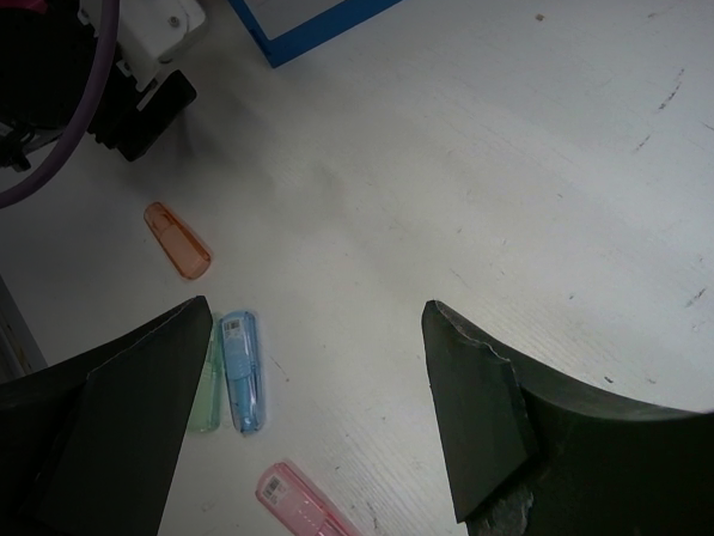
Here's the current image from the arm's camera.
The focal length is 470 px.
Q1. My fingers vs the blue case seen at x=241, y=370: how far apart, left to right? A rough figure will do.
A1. 0.06 m left

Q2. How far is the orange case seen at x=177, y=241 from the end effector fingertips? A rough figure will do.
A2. about 0.26 m

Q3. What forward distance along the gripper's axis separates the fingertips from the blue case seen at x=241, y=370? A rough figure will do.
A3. about 0.06 m

